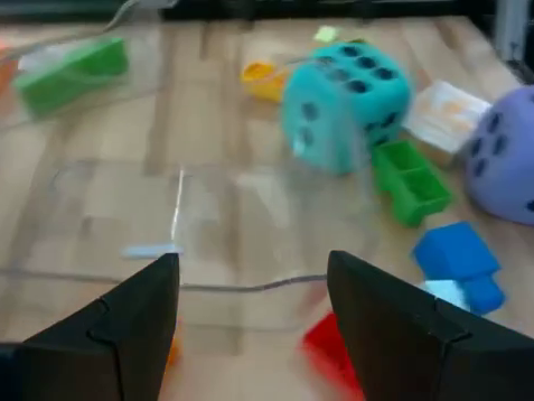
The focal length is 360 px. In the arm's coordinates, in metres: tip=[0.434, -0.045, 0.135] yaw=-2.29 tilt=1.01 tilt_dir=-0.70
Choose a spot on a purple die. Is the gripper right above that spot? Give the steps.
Purple die: pixel (527, 155)
Where the gripper would land: (245, 378)
Error right in the image: about 0.197 m
Error up in the image: about 0.126 m
Image right, in the arm's axes = (cos(yaw), sin(yaw)) = (cos(-2.29), sin(-2.29)) = (-0.659, -0.752)
Image up, in the arm's axes = (-sin(yaw), cos(yaw)) = (0.752, -0.659)
Move = error right * image right + error up * image up = 0.197 * (-0.659, -0.752) + 0.126 * (0.752, -0.659) = (-0.035, -0.231) m
Goal = tip + move = (0.434, -0.045) + (-0.035, -0.231) = (0.399, -0.276) m
Length of the move = sqrt((-0.035)^2 + (-0.231)^2) = 0.234 m
Lined up (within 0.02 m)? 0.234 >= 0.02, so no
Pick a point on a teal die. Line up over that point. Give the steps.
Teal die: pixel (344, 93)
Where the gripper would land: (245, 378)
Error right in the image: about 0.079 m
Error up in the image: about 0.181 m
Image right, in the arm's axes = (cos(yaw), sin(yaw)) = (cos(-2.29), sin(-2.29)) = (-0.659, -0.752)
Image up, in the arm's axes = (-sin(yaw), cos(yaw)) = (0.752, -0.659)
Move = error right * image right + error up * image up = 0.079 * (-0.659, -0.752) + 0.181 * (0.752, -0.659) = (0.084, -0.179) m
Goal = tip + move = (0.434, -0.045) + (0.084, -0.179) = (0.518, -0.224) m
Length of the move = sqrt(0.084^2 + (-0.179)^2) = 0.198 m
Lined up before moving (within 0.02 m)? 0.198 >= 0.02, so no
